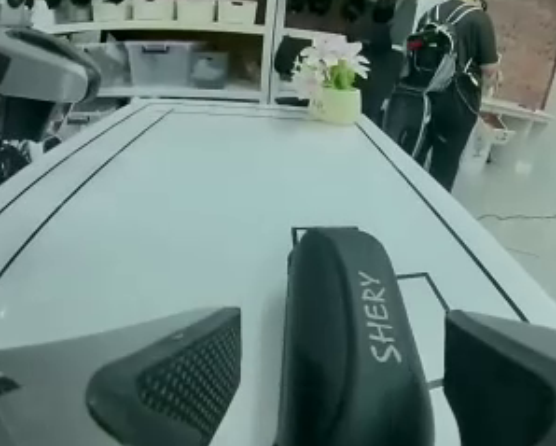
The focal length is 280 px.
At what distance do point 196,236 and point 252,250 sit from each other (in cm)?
5.5

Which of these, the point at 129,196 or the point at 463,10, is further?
the point at 463,10

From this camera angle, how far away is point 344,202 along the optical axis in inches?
12.40

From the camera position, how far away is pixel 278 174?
37.0cm

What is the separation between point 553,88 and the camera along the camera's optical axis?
2245 millimetres

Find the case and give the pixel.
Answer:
(351, 353)

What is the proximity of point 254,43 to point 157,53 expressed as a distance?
82.6 cm

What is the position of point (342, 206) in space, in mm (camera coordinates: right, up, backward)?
(71, 18, -309)

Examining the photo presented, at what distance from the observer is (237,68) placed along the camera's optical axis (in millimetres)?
2116

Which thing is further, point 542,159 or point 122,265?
point 542,159

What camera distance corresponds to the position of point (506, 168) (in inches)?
96.54

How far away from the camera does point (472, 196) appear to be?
197.5 cm

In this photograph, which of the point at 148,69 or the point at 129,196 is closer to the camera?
the point at 129,196

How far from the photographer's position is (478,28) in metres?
0.984

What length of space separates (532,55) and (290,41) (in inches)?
121.39

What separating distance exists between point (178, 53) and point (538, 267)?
264.4 cm

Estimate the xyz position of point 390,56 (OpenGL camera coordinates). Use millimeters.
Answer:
(605, 929, -1311)

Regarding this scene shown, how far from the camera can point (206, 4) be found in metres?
1.489
